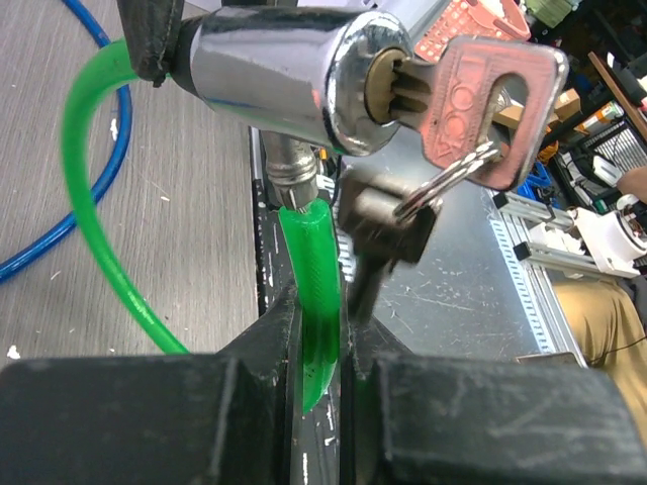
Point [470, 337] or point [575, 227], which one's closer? Point [470, 337]
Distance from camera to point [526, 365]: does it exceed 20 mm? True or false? True
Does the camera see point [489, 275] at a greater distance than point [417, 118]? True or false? True
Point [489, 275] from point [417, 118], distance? About 632 mm
